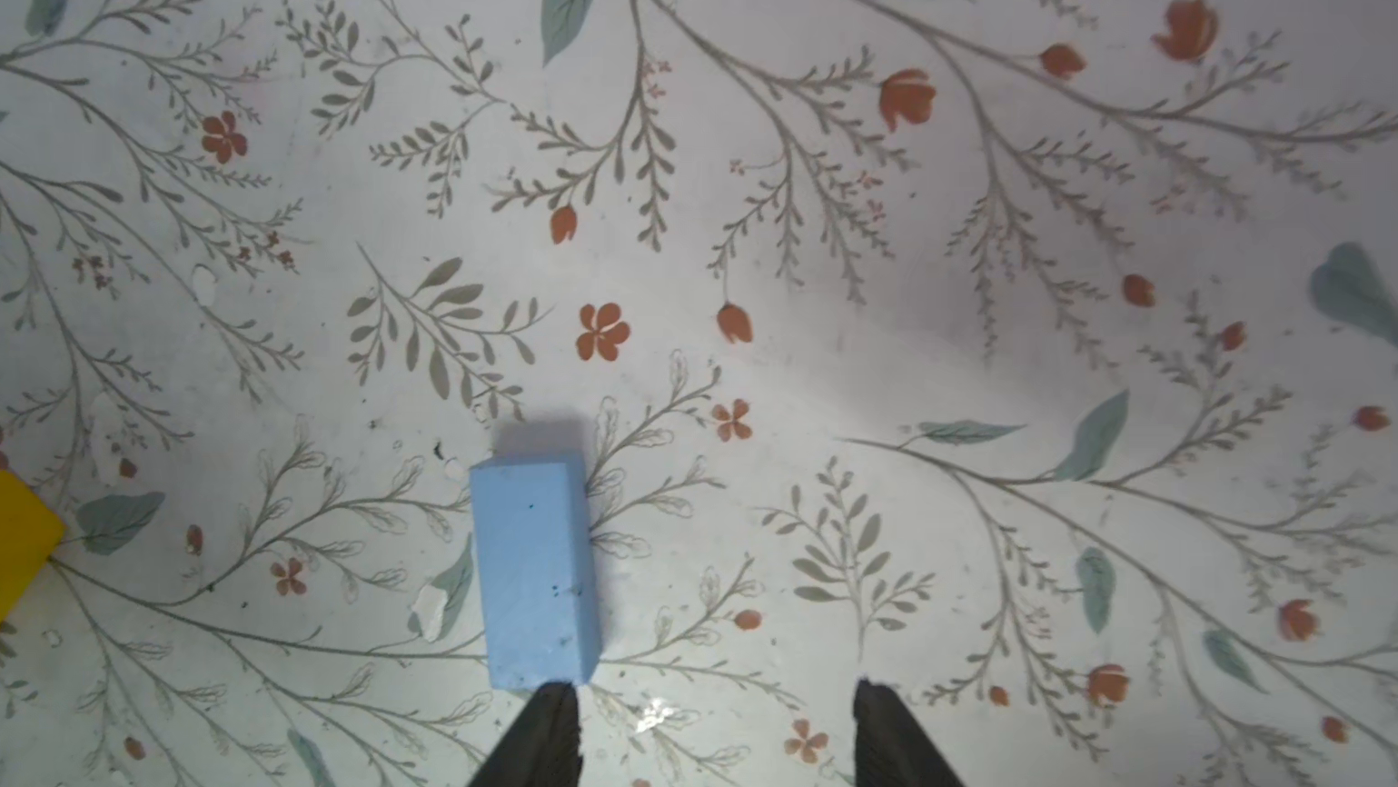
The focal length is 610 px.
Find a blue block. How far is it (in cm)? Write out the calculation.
Position in the image: (531, 506)
Endpoints: (479, 577), (592, 566)
Apparent span = √((592 - 479)² + (577 - 566)²) = 114 px
True span ≈ 3.2 cm
Distance from the camera = focal length · true span / apparent span = 610 · 3.2 / 114 = 17.1 cm
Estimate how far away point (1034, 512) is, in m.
0.174
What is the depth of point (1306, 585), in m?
0.169
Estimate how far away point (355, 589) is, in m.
0.191
